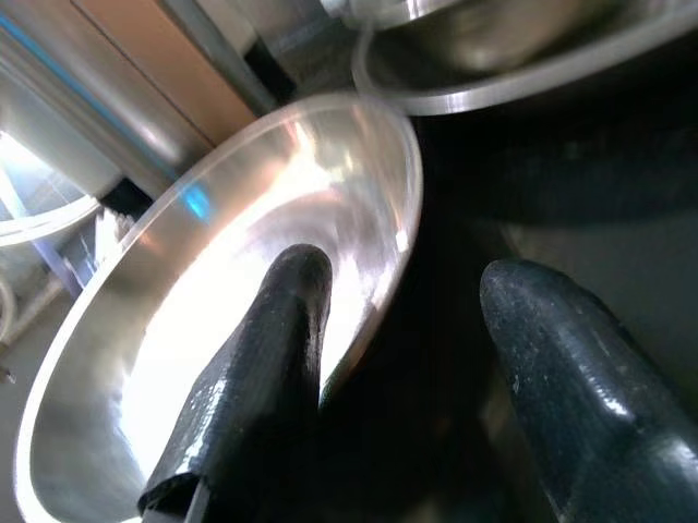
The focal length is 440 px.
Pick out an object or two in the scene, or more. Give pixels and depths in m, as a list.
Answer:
- shallow steel pan (165, 360): 0.197 m
- dark counter (611, 184): 0.129 m

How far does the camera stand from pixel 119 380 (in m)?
0.195

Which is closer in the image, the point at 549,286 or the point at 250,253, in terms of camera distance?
the point at 549,286

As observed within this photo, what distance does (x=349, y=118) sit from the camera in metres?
0.166

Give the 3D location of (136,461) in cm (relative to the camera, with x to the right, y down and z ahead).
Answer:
(-7.7, 7.4, 15.7)

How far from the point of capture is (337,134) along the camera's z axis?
176 millimetres

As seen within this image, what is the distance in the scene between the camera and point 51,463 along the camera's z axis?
149 mm

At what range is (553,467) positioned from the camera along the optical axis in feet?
0.214

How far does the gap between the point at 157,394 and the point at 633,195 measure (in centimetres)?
18.9

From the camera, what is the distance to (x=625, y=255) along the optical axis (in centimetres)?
11.5

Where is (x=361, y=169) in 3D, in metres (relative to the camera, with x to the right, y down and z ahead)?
(0.004, -0.034, 0.170)

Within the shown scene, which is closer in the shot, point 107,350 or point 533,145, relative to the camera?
point 533,145

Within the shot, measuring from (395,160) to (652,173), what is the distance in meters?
0.074

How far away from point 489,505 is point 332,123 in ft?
0.456

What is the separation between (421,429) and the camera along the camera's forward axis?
0.106 metres

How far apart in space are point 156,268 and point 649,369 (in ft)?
0.705

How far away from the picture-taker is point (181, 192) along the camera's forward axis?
0.220m

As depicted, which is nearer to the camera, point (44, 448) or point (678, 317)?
point (678, 317)
